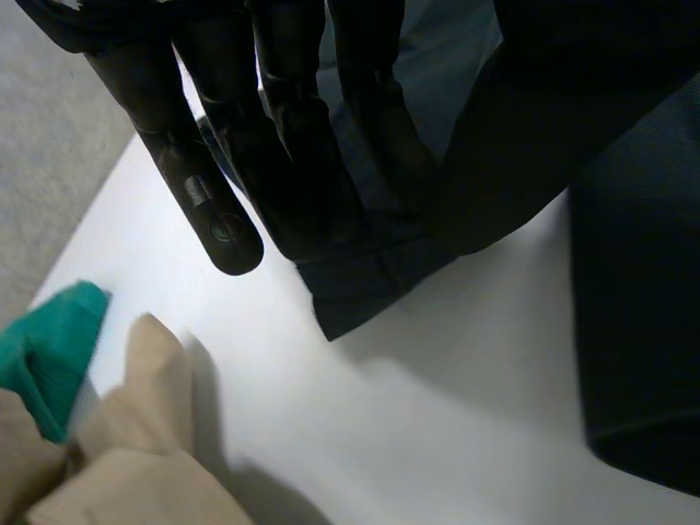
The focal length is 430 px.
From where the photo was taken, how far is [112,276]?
406 mm

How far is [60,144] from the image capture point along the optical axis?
51.1 cm

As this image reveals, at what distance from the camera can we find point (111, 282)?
0.400 m

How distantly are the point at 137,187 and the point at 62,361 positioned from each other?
0.223 m

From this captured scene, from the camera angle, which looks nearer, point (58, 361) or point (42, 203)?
point (58, 361)

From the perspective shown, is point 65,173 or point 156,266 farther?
point 65,173

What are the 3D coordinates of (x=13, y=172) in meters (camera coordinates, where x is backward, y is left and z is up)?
(-0.490, 0.389, 0.108)

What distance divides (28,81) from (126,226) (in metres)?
0.213

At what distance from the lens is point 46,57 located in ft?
1.572

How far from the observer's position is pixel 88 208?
0.548m

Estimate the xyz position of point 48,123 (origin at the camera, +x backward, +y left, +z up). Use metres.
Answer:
(-0.498, 0.354, 0.168)

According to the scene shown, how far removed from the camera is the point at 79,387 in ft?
1.076

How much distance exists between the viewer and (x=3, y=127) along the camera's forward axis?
18.64 inches

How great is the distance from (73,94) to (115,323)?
32.3 centimetres

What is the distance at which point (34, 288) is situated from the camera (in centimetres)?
53.7

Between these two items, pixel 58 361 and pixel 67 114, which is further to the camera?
pixel 67 114

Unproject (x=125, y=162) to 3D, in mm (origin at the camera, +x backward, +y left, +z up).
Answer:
(-533, 282, 130)

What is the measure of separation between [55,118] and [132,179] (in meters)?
0.123

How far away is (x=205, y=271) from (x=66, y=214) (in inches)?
13.89

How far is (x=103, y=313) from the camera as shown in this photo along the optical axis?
366 mm

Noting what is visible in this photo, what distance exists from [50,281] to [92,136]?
0.187 metres
